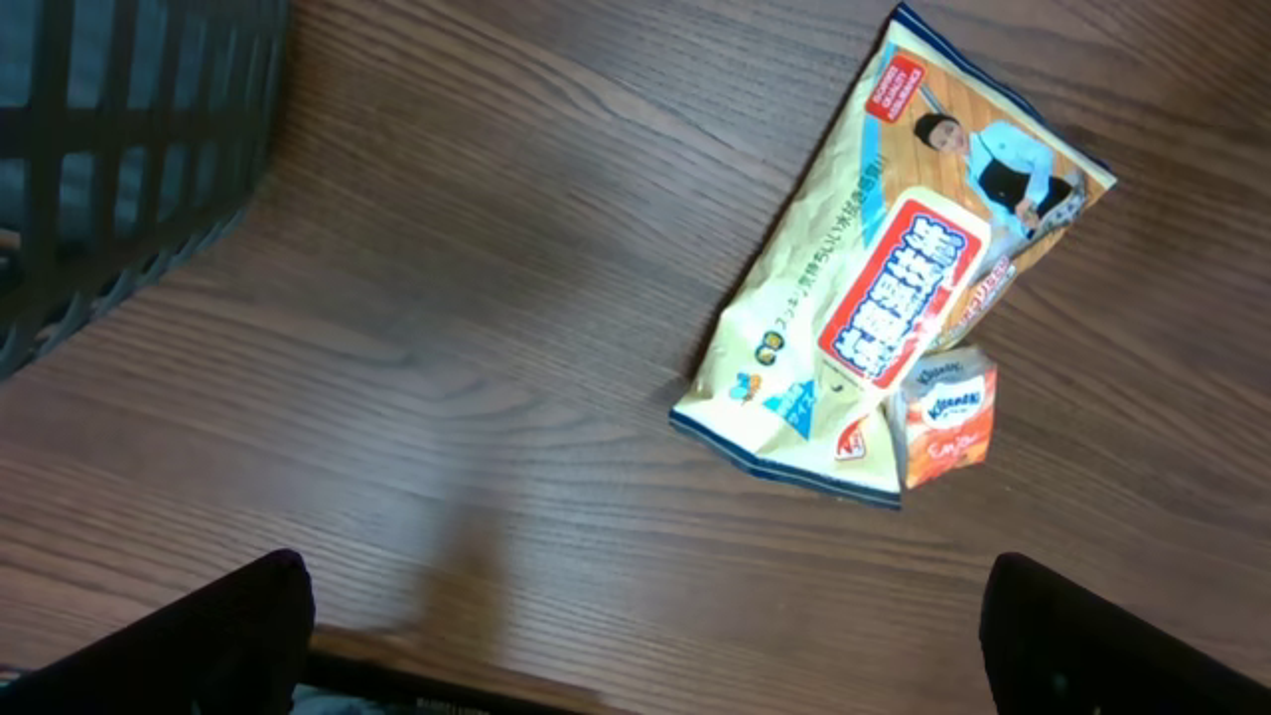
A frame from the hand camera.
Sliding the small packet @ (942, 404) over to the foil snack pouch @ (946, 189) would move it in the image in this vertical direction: up.
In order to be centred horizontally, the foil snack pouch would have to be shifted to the left.
